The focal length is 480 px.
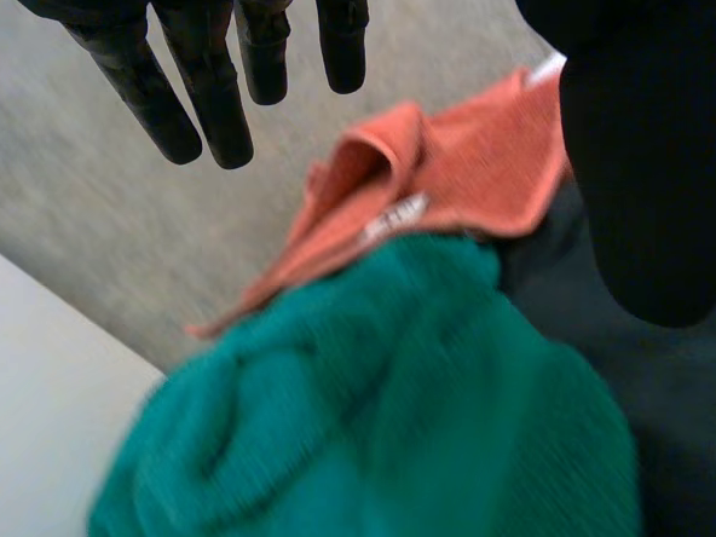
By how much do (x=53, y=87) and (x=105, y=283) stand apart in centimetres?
19.3

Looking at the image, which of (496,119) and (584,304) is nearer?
(584,304)

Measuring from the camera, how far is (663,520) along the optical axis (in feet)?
0.404

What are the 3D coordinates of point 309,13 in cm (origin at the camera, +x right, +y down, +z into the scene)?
(-4.8, -24.9, 46.3)

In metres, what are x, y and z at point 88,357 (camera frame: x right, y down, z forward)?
(-0.266, 0.088, 0.466)

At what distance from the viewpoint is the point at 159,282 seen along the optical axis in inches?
19.95

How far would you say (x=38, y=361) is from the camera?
419 mm

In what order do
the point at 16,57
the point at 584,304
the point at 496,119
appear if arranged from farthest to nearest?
the point at 16,57 → the point at 496,119 → the point at 584,304

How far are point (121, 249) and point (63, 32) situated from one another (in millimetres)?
204

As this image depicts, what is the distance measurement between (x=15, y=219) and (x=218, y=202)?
0.192 meters

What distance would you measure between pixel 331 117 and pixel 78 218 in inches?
10.83

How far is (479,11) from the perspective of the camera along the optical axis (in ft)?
1.657

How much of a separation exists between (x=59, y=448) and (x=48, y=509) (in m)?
0.051

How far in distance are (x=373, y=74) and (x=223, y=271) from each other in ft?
0.868

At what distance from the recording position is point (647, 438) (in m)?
0.142

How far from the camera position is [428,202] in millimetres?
314

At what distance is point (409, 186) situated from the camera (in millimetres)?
328

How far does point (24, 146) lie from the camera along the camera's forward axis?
44.0cm

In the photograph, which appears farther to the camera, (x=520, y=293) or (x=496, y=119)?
(x=496, y=119)

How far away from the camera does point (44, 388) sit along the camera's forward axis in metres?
0.407

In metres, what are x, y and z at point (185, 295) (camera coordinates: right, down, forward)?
(-0.188, 0.030, 0.518)

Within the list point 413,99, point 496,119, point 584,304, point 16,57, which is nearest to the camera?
point 584,304
